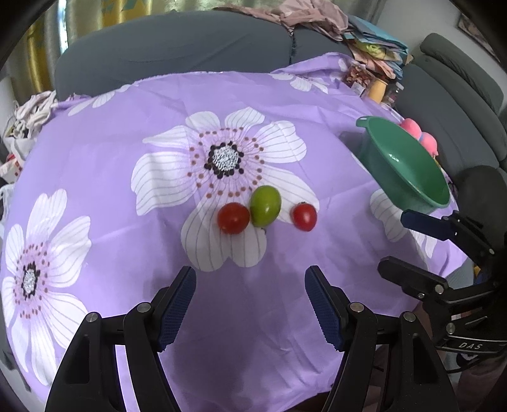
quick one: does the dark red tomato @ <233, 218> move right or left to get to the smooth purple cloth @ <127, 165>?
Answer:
Left
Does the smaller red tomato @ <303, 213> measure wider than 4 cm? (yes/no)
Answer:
No
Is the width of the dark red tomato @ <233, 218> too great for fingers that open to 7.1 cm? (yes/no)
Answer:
No
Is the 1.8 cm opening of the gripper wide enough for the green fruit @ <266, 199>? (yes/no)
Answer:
No
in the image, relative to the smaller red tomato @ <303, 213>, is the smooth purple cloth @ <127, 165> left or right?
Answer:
Left
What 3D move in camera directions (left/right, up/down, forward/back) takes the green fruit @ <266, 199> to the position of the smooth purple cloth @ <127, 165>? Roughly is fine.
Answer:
Left 16 cm, up 5 cm, forward 0 cm
